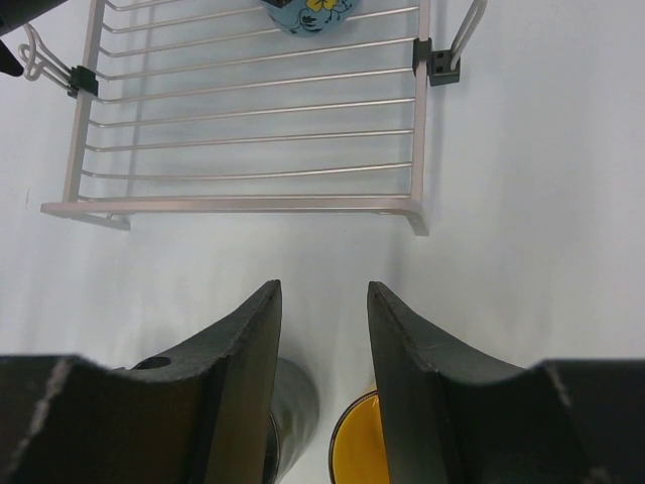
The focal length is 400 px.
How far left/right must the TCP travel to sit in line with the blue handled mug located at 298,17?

0.02m left

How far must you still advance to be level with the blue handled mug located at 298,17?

0.23m

